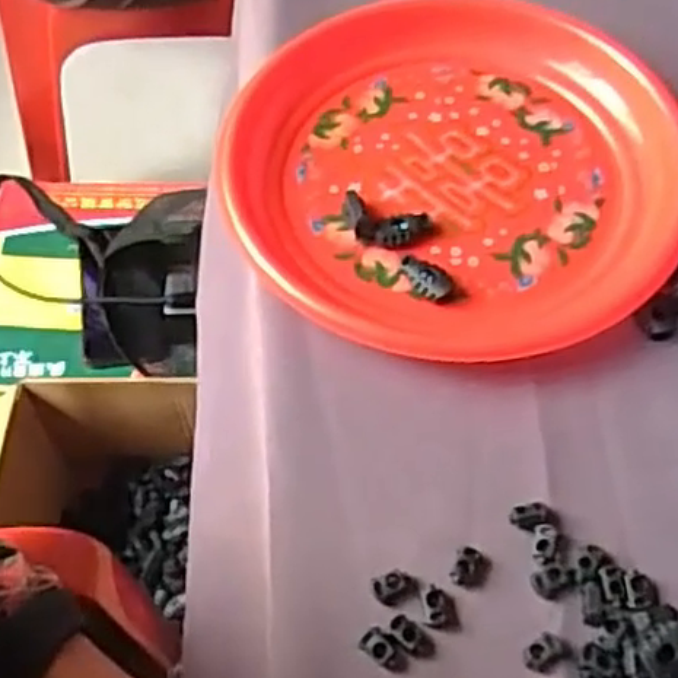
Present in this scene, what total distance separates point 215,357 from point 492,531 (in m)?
0.150

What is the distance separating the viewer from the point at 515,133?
50.5 cm

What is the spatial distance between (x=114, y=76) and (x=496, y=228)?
98.9 cm

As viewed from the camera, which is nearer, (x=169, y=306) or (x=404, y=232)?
(x=404, y=232)

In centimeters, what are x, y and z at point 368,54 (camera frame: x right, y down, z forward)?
(1.6, -15.8, 53.0)

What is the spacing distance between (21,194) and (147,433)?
342 mm

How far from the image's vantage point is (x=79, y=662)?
0.330 metres

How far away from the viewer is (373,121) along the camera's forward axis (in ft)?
1.690

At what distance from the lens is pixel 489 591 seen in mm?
385

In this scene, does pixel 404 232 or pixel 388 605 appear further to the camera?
pixel 404 232

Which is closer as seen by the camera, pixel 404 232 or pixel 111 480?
pixel 404 232

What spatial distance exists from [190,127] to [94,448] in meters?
0.590

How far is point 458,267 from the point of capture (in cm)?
46.3

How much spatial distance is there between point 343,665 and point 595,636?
0.096 meters

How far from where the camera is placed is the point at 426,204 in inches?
18.91

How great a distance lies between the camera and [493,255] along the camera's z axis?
1.527 feet

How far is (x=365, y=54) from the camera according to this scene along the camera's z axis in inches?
20.85

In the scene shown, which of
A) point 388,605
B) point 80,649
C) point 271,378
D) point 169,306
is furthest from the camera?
point 169,306

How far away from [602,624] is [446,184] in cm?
22.3

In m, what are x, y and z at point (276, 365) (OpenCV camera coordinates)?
(-0.029, 0.012, 0.438)

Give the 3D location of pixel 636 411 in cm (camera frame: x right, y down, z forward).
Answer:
(12.8, 3.1, 42.5)

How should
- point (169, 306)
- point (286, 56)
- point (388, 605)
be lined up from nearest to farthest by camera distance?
1. point (388, 605)
2. point (286, 56)
3. point (169, 306)

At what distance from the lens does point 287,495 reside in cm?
41.6
